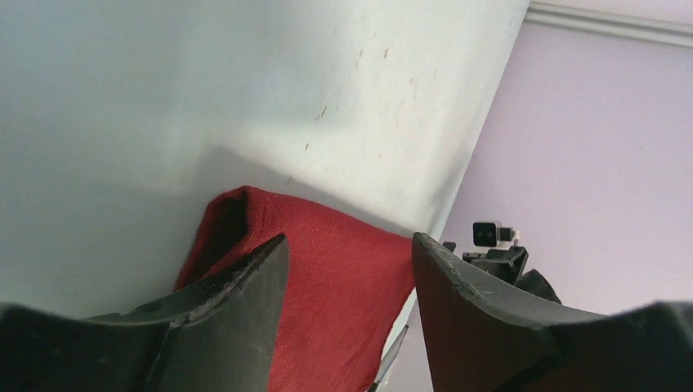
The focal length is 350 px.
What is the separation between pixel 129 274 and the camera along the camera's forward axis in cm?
8.9

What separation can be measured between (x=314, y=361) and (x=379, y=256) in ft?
0.31

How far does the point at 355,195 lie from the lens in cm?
21.3

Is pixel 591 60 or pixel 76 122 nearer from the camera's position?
pixel 76 122

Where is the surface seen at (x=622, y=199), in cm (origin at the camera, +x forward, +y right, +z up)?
(65.2, 51.4, -0.4)

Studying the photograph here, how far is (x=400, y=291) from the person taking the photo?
1.517ft

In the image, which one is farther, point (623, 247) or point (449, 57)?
point (623, 247)

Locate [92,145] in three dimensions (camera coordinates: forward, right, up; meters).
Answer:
(0.070, -0.051, 0.010)

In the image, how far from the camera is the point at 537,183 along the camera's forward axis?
0.71m

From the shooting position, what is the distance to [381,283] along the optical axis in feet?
1.11

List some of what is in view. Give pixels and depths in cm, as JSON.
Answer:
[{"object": "red cloth", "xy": [326, 278], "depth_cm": 21.0}]

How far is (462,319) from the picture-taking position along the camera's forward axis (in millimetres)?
84

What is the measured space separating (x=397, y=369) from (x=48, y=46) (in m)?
0.95

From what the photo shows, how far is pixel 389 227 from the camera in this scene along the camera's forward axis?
0.32 meters

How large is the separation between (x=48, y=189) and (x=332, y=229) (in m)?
0.13

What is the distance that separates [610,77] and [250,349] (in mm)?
788

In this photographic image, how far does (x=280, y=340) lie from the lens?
0.609 ft

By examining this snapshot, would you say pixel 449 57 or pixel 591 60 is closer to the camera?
pixel 449 57
